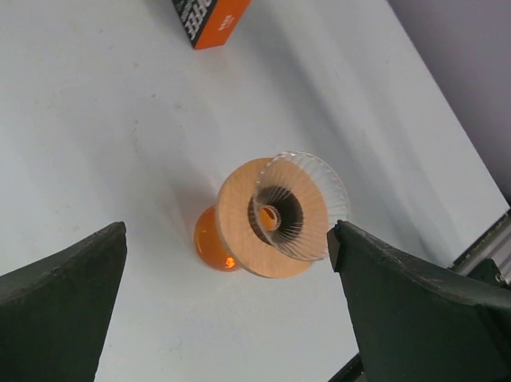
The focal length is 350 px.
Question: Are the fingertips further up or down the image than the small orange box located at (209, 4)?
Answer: The fingertips are further down in the image.

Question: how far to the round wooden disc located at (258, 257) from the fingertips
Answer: Looks like 185 mm.

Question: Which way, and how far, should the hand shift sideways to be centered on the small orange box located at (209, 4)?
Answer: About 29 mm to the left, I think.

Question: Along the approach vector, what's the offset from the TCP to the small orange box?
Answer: Still 397 mm.

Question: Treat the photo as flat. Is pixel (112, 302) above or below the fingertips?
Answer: In the photo, pixel (112, 302) is below the fingertips.

